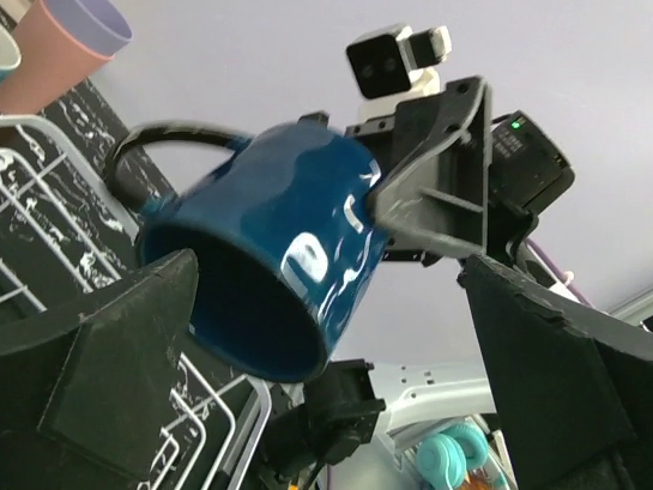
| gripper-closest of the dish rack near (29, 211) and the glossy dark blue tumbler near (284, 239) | The glossy dark blue tumbler. |
